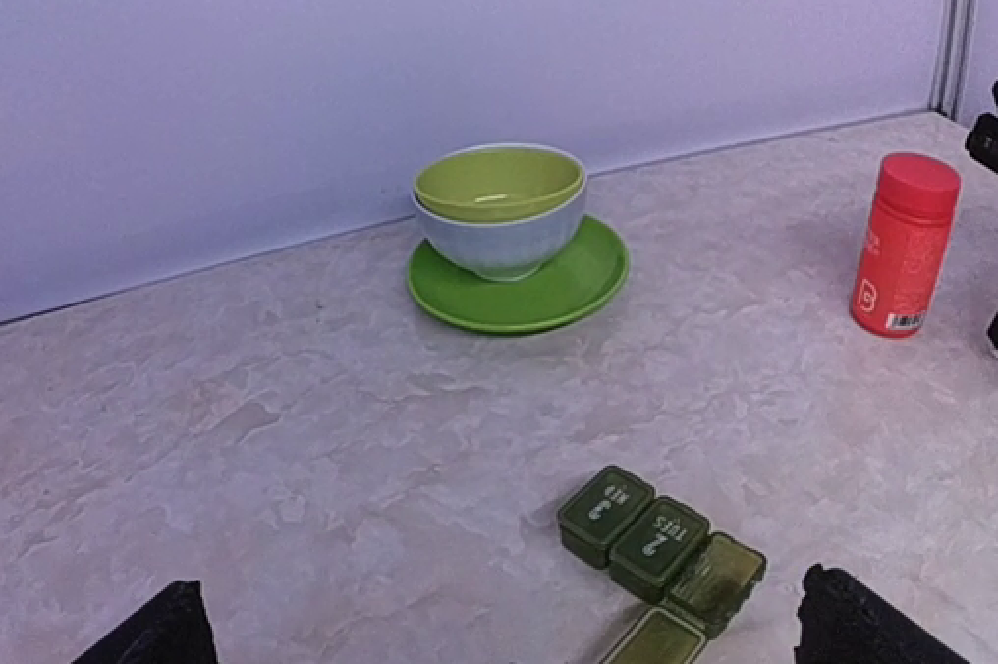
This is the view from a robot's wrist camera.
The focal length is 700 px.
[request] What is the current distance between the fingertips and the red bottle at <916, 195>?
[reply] Approx. 35.3 cm
